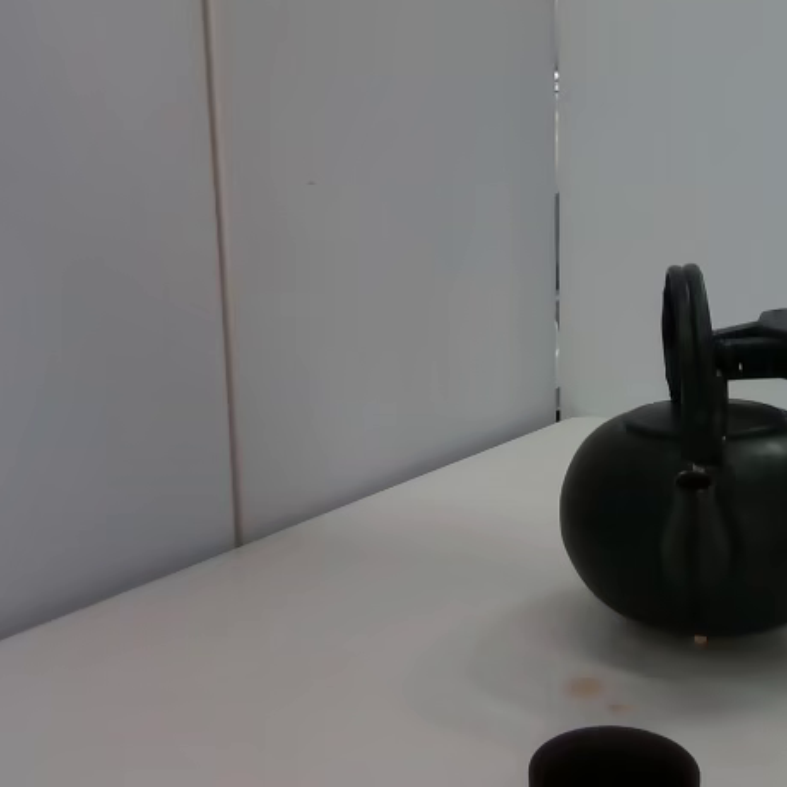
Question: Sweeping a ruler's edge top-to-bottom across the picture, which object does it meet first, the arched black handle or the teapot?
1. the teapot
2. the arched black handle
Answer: 2

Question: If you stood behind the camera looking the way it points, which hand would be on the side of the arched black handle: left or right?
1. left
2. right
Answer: 2

